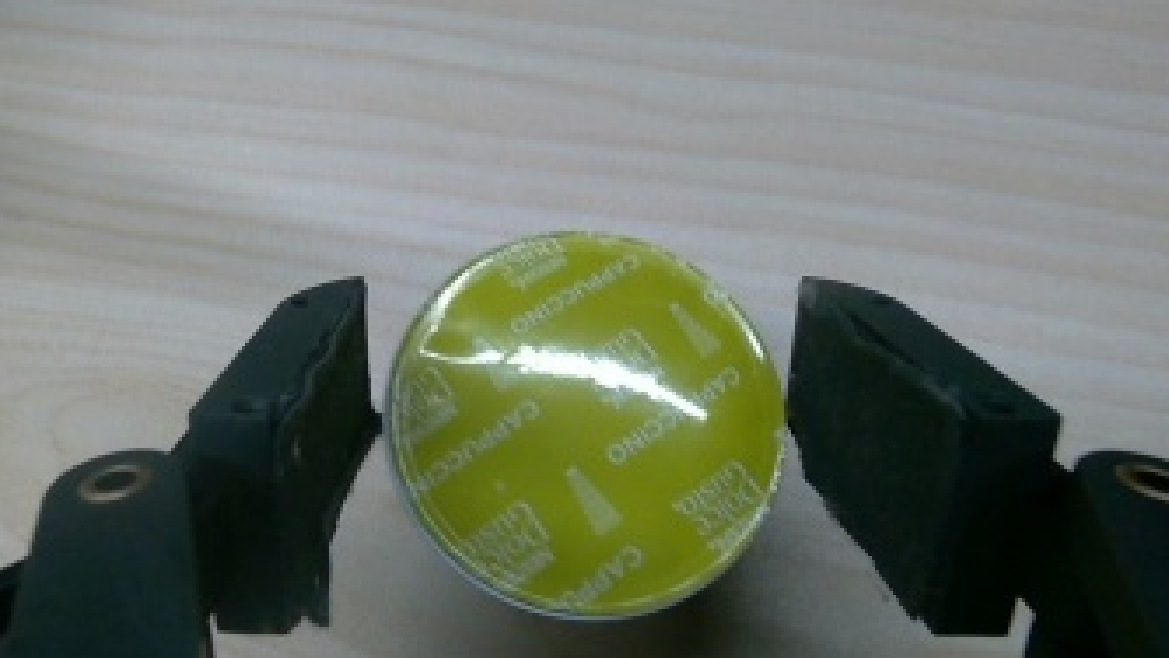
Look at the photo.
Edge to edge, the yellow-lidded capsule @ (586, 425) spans 4 cm.
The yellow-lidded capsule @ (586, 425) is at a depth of 8 cm.
